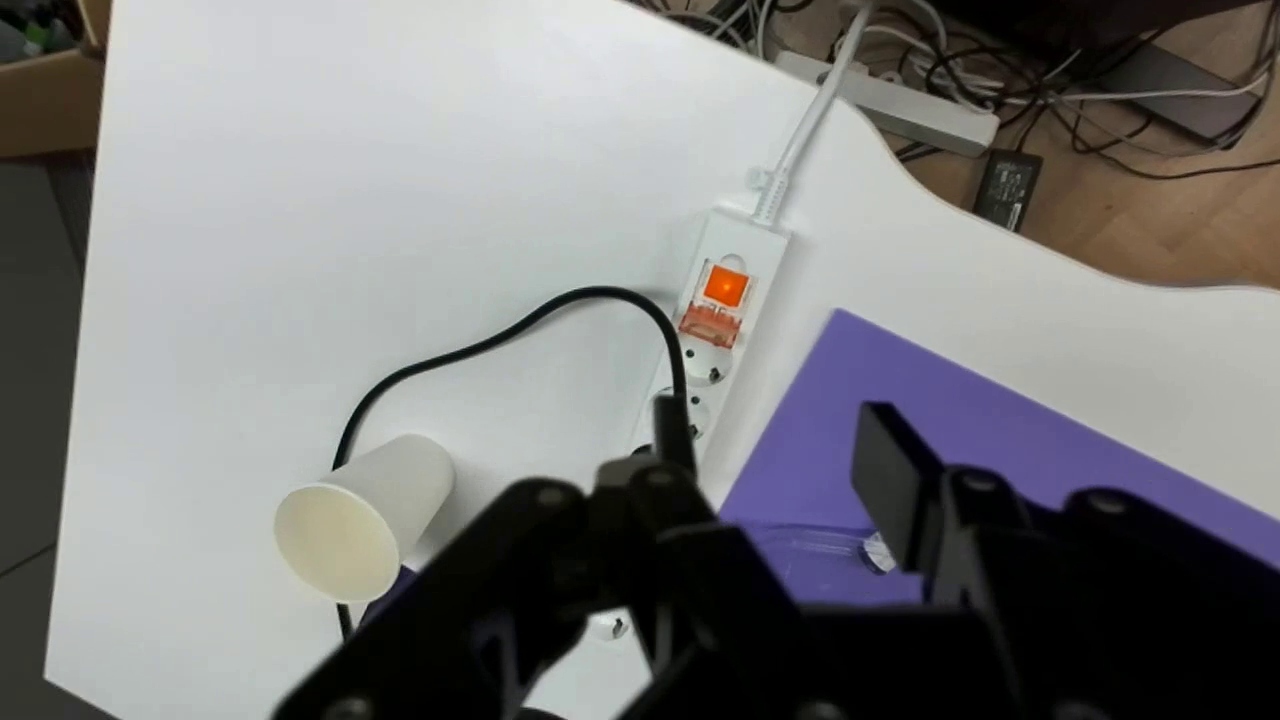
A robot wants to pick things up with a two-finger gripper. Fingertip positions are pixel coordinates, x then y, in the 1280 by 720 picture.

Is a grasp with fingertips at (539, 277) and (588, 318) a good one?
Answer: Yes

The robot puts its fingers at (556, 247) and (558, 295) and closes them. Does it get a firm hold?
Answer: No

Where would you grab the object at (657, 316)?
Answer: [[575, 265], [581, 314]]

